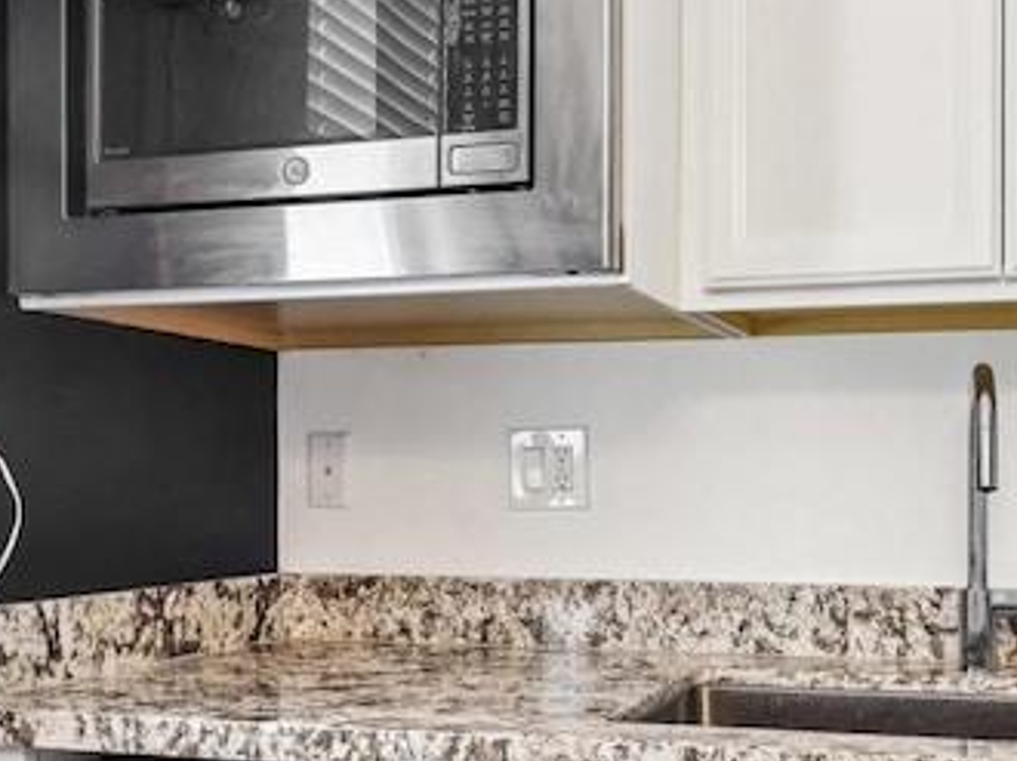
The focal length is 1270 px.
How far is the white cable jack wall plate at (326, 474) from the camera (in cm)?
193.1
